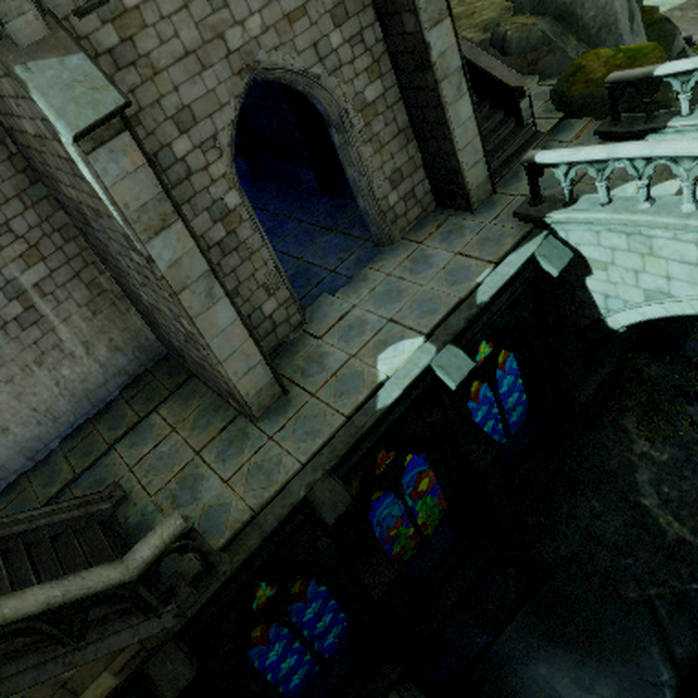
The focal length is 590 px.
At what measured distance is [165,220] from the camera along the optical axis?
27.0ft

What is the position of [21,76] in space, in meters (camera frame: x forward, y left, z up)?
(6.51, 4.16, 3.45)

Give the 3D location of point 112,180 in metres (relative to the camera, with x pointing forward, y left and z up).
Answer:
(7.48, 3.27, 2.33)

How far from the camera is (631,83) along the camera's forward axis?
40.5ft

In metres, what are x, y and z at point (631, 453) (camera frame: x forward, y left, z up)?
(14.90, -6.23, -2.17)

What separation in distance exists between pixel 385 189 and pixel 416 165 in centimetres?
104

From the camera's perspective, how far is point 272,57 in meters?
9.58

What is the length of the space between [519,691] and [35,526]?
9752 millimetres

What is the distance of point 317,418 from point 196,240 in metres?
3.80

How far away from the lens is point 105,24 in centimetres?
755

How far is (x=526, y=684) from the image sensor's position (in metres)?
13.2

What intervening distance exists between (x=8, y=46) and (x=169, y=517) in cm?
668

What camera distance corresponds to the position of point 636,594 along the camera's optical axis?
44.9 ft

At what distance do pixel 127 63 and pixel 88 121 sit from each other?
189 cm

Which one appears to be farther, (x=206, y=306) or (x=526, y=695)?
(x=526, y=695)

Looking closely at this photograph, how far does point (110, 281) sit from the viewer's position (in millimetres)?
11934

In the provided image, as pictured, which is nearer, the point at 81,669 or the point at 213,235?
the point at 81,669

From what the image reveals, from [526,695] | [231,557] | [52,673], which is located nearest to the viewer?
[52,673]

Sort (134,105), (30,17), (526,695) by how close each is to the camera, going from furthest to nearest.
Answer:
(526,695), (134,105), (30,17)

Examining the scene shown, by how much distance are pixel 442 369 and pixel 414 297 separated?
5.84ft

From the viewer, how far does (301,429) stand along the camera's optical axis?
10.5 metres

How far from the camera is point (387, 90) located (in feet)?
38.2
